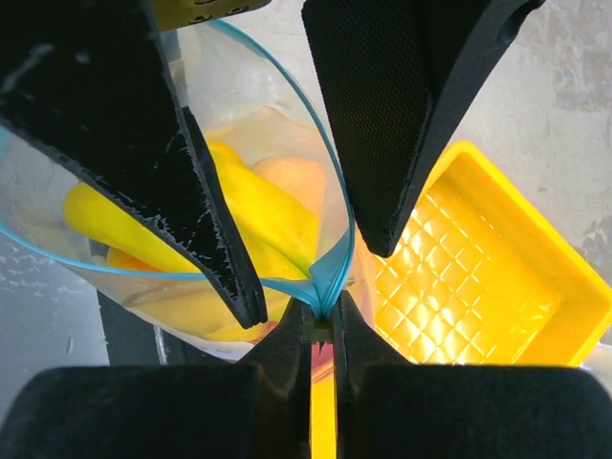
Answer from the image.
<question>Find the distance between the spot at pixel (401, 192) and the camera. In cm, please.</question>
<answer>10.1 cm.</answer>
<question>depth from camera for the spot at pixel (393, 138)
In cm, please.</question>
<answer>9.2 cm.</answer>
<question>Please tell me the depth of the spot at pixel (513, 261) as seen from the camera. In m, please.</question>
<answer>0.453 m.</answer>
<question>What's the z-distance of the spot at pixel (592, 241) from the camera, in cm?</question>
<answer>46.5 cm.</answer>
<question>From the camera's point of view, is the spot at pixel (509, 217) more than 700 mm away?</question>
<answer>No.</answer>
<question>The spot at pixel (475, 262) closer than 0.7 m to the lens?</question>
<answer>Yes.</answer>
